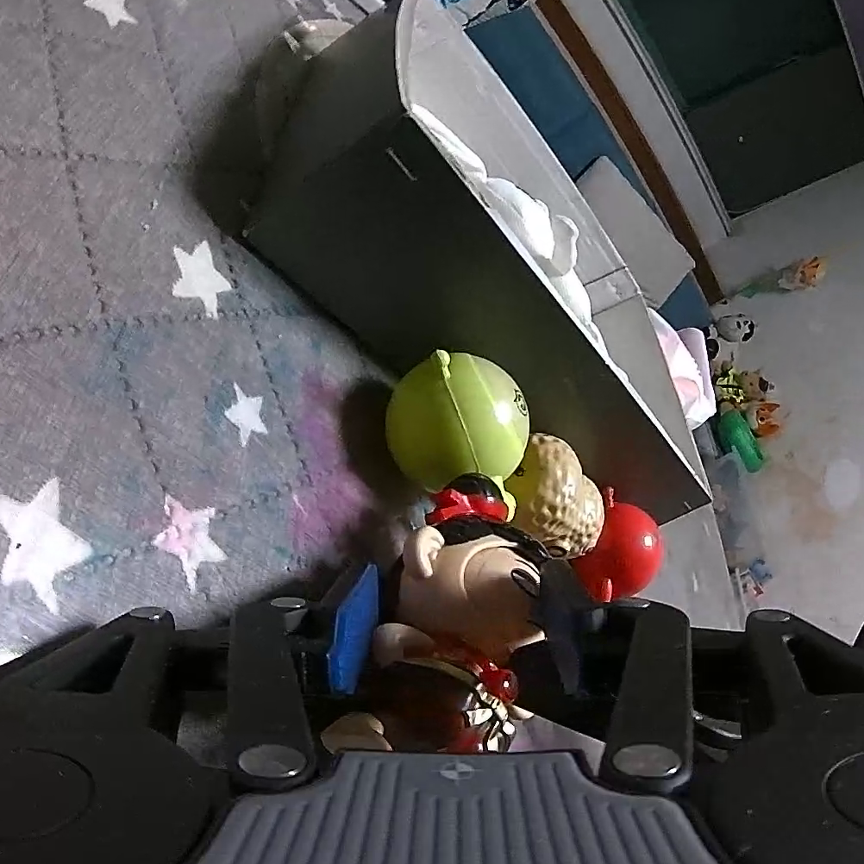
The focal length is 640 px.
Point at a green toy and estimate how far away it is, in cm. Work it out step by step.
Pixel: (457, 413)
Opposite edges: (386, 425), (528, 414)
Size in the image = sqrt((528 - 386)^2 + (425 - 414)^2) = 142 px
Actual size: about 4.6 cm
Distance = focal length * actual size / size in the image = 640 * 4.6 / 142 = 20.7 cm
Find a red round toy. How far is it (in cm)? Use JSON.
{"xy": [620, 565], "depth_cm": 30.0}
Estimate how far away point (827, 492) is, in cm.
209.3
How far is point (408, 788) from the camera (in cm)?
5.8
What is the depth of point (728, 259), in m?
2.914
